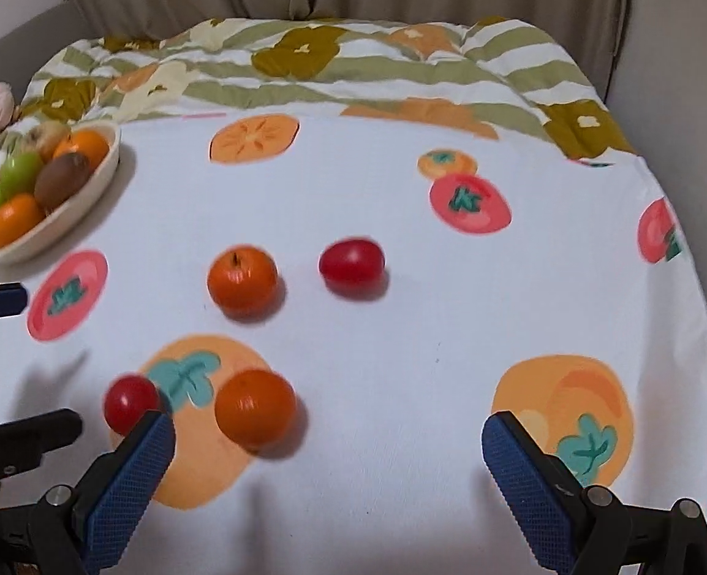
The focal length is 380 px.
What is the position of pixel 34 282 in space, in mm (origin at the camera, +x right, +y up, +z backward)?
(-265, 9, -231)

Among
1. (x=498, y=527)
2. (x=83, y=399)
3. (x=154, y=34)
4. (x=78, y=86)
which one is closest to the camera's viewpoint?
(x=498, y=527)

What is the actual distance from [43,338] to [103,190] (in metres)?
0.157

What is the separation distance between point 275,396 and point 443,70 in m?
0.761

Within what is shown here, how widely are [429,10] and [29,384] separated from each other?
54.25 inches

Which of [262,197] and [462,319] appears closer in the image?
[462,319]

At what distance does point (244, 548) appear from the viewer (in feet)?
0.439

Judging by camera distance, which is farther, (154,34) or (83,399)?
(154,34)

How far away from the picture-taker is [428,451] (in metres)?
0.160

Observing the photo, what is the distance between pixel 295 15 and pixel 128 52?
635 millimetres

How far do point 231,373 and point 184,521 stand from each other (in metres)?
0.082

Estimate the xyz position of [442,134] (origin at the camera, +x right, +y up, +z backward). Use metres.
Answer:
(0.079, 0.134, -0.305)

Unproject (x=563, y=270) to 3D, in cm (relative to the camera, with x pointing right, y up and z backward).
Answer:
(13.6, 1.3, -21.7)

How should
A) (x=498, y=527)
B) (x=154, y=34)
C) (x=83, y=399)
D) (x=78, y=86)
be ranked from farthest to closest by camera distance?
(x=154, y=34)
(x=78, y=86)
(x=83, y=399)
(x=498, y=527)

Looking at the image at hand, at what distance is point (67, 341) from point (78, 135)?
7.98 inches

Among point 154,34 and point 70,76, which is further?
point 154,34

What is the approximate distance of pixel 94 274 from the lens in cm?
23.1

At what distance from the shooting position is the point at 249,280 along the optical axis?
189mm

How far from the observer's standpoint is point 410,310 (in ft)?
0.671

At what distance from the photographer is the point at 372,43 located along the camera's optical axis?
0.727m

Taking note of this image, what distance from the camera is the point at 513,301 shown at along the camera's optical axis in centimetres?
20.6

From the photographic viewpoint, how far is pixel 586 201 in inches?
10.01

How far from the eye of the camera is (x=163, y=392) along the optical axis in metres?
0.179
